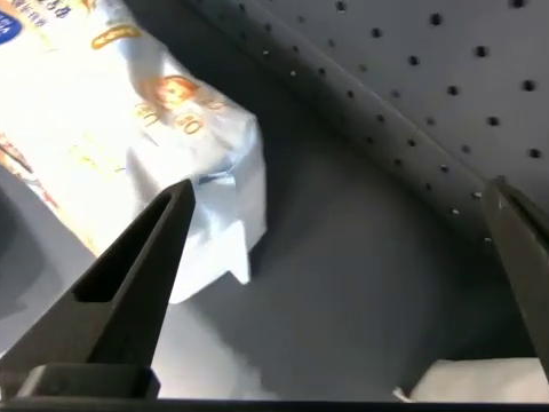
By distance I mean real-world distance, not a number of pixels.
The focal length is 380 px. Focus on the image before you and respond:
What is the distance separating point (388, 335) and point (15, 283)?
203 mm

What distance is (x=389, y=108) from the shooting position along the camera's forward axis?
0.750 feet

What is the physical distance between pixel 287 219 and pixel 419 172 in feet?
0.297

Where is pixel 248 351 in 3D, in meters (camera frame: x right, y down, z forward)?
(-0.013, 0.077, 0.200)

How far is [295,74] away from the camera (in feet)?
0.876

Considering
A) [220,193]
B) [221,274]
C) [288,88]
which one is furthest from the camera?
[288,88]

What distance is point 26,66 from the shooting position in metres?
0.149

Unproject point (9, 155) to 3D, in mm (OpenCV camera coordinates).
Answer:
(-99, -19, 149)

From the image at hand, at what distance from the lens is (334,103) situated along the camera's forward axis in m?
0.255

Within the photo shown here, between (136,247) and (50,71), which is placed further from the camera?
(50,71)

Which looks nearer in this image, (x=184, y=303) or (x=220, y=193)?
(x=220, y=193)

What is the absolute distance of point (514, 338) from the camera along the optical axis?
212 mm

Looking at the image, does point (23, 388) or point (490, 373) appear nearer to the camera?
point (23, 388)

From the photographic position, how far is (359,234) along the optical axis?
0.233 m

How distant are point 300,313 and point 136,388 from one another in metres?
0.149

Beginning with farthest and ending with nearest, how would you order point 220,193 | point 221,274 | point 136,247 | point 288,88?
point 288,88
point 221,274
point 220,193
point 136,247

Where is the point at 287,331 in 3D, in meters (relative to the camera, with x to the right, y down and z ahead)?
(0.007, 0.069, 0.206)

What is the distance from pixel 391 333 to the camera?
0.210 metres

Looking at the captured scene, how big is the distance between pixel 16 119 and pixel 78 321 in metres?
0.097

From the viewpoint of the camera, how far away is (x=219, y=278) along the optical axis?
0.215 meters

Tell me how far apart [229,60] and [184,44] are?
0.038 metres

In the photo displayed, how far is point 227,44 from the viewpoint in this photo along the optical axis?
29.3 centimetres

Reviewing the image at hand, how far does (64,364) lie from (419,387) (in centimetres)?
18.6
